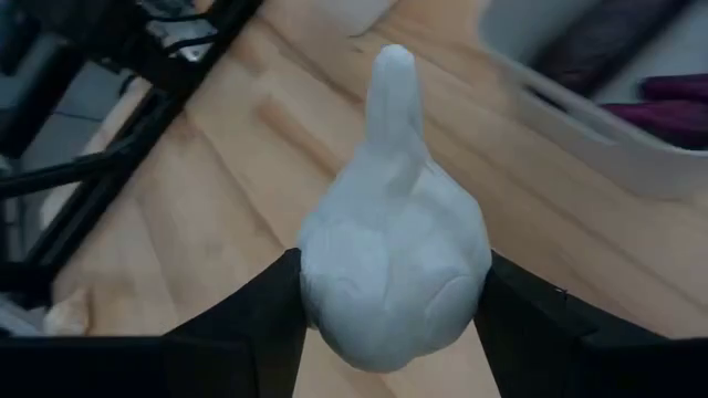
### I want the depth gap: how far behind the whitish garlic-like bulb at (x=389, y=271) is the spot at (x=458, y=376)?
14.1 cm

